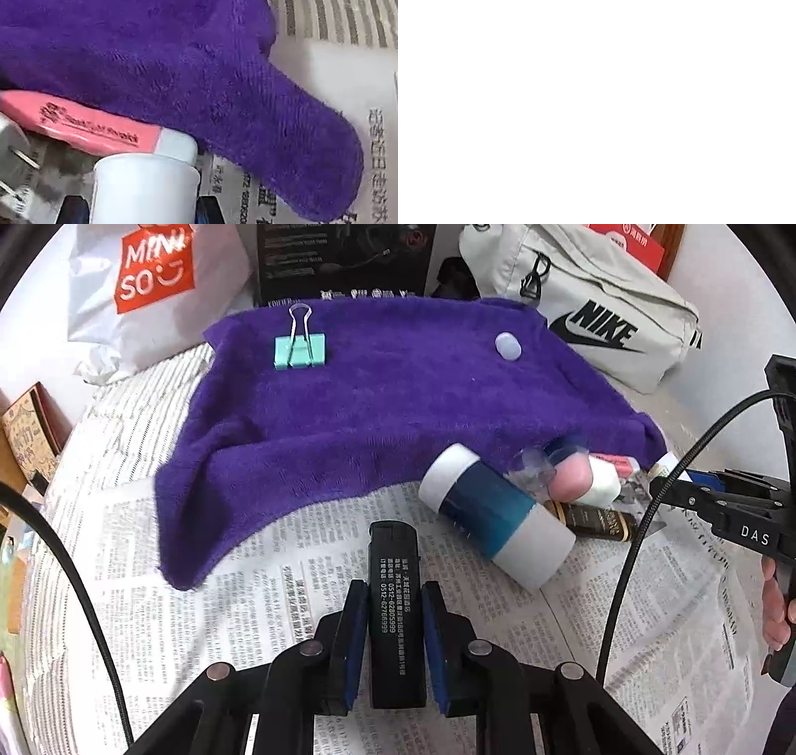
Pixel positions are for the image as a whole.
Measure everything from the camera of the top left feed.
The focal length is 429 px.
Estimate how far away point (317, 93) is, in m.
0.16
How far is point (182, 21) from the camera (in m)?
0.18
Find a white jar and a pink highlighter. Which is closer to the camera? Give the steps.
White jar: at (142, 216), depth ≈ 10.6 cm
Pink highlighter: at (90, 132), depth ≈ 15.3 cm
Compare the depths: 10.6 < 15.3
Closer: white jar
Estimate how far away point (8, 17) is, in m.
0.19
